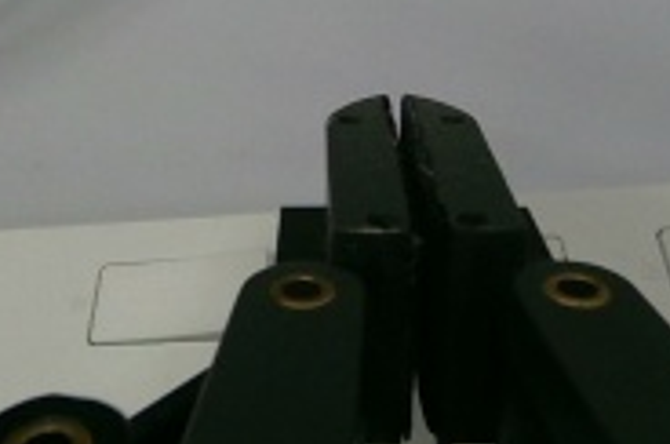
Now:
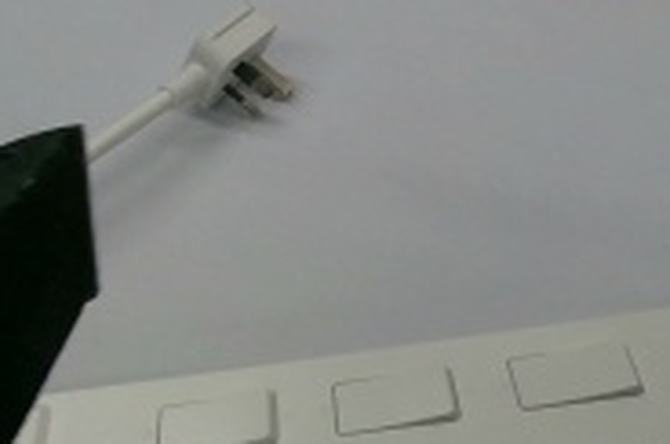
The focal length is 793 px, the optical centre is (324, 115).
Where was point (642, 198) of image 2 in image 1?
out of view
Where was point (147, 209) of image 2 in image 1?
out of view
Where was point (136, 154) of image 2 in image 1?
out of view
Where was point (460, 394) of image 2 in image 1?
hidden
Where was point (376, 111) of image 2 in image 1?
out of view
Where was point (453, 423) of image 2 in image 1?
hidden
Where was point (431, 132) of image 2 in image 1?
out of view
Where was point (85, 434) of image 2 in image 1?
out of view
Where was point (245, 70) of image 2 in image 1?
out of view
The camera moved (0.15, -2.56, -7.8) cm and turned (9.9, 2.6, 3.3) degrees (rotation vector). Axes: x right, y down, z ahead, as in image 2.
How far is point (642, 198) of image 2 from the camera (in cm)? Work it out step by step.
Match in image 1: out of view, so can't triangulate
Estimated depth ≈ 26.0 cm
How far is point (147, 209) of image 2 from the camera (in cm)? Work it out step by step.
Match in image 1: out of view, so can't triangulate
Estimated depth ≈ 28.3 cm
